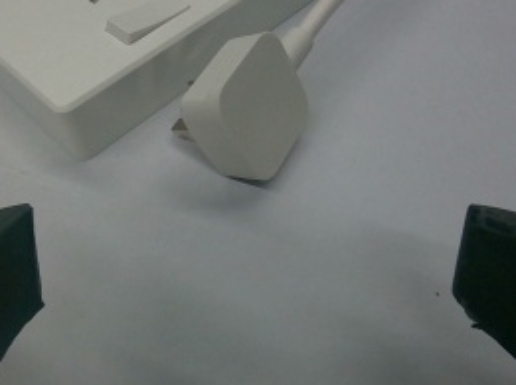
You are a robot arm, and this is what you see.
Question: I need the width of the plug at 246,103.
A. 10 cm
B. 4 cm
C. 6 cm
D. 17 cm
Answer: B.

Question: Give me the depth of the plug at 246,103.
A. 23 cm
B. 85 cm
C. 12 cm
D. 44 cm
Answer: C.

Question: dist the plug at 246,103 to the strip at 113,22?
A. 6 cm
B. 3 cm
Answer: A.

